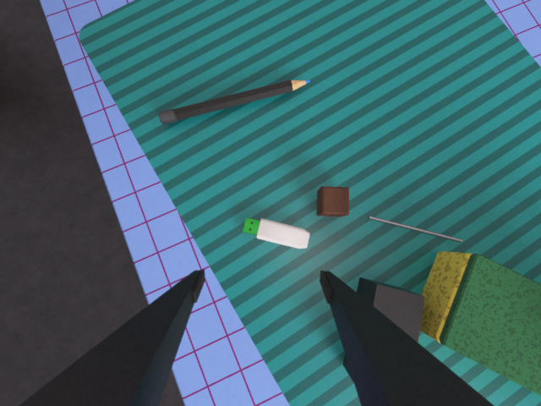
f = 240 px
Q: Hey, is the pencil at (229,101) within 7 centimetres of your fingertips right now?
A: No.
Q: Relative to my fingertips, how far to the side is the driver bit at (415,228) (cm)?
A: right 12.7
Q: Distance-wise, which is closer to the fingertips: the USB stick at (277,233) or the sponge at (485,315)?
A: USB stick
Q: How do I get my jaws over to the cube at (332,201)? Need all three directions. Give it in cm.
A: right 5.3, up 2.1, forward 6.4
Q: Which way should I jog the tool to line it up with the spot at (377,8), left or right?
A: right
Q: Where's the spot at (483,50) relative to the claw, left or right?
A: right
